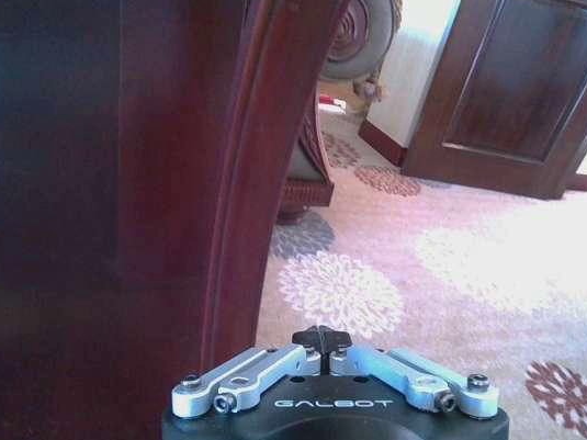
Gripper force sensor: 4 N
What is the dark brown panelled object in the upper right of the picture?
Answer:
It looks like a wooden door.
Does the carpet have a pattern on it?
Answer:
Yes, it does.
Which is farther from the spot the photo was taken from, the point at <354, 226> or the spot at <243, 172>? Format: JSON
Answer:
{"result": "point at <354, 226>"}
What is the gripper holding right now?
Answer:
The gripper isn't holding anything.
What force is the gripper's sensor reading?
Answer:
The gripper's force sensor reads 4 N.
